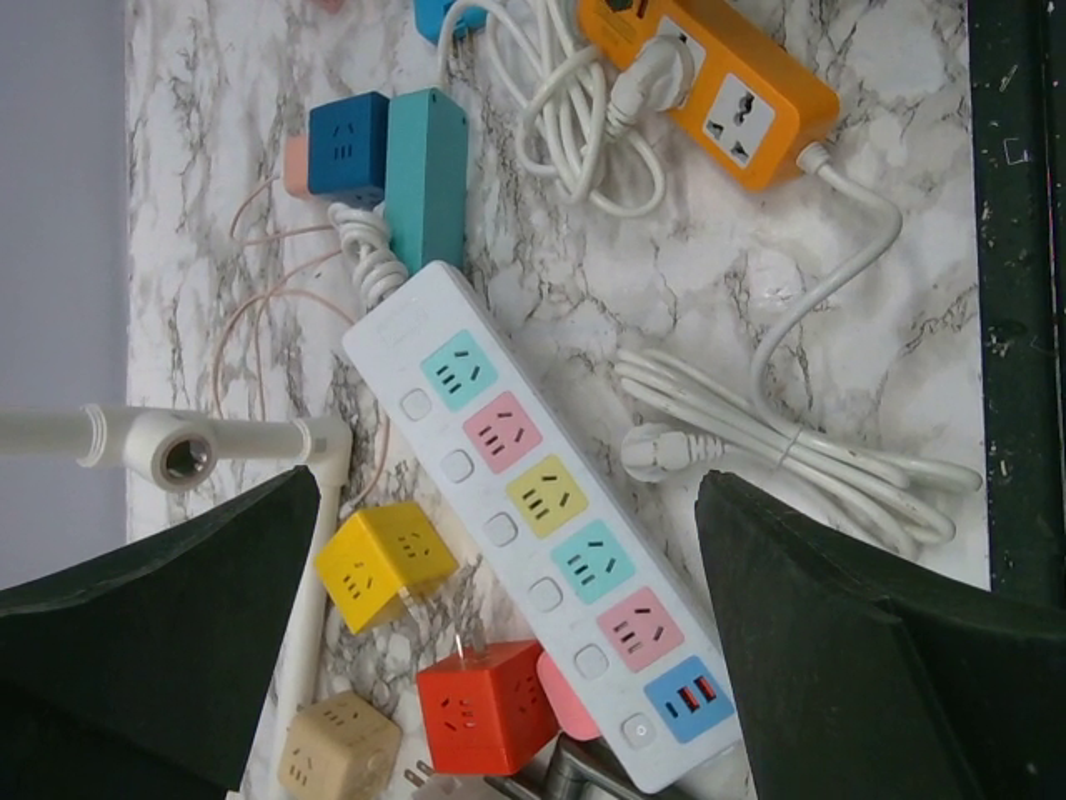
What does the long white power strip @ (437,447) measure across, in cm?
~7.6 centimeters
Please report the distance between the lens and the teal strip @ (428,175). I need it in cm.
~40.5 centimeters
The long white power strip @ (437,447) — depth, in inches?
~14.3 inches
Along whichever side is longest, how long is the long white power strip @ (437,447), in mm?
~297 millimeters
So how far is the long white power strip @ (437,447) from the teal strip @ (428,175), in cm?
~17.2 centimeters
